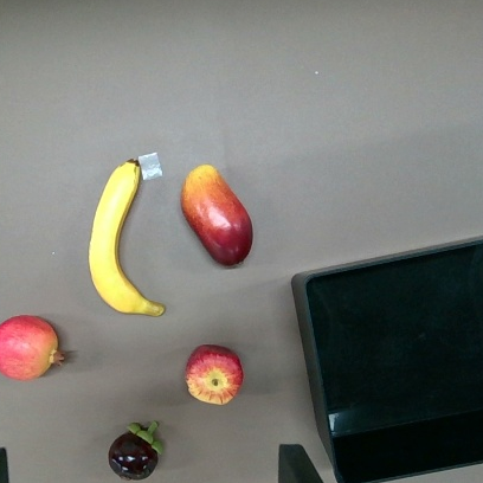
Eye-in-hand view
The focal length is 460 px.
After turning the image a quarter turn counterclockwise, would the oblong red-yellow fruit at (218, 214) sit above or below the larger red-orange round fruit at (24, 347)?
Above
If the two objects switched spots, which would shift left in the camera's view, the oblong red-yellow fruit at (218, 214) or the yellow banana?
The oblong red-yellow fruit
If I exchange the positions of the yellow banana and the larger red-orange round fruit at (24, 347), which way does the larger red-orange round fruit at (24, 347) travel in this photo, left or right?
Right
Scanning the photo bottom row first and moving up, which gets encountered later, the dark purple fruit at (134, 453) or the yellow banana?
The yellow banana
